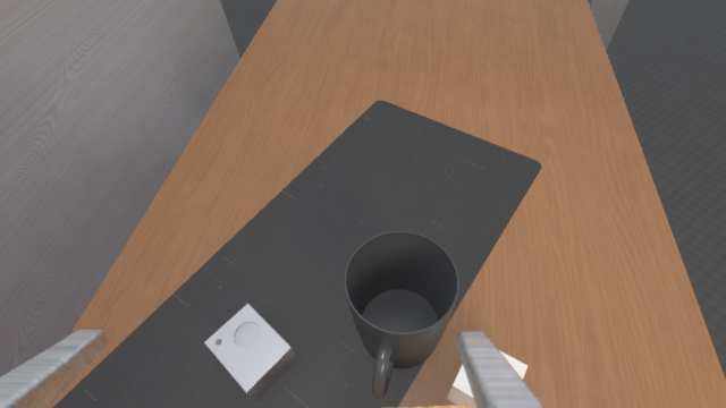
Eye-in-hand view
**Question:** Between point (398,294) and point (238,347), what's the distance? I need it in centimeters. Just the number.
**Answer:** 17

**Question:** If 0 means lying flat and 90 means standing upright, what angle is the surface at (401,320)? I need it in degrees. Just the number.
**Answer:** 0

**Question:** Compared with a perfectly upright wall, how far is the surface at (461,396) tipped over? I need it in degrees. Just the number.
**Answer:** 1

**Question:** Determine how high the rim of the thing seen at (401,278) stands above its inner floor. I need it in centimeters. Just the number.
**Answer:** 10

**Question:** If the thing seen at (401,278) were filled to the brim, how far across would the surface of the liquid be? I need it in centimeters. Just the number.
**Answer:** 9

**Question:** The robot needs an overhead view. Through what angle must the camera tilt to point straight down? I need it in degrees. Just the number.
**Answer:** 38

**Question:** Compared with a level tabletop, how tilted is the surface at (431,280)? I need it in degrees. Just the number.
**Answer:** 87

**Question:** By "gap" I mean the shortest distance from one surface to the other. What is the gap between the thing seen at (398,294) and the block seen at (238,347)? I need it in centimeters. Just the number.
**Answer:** 6

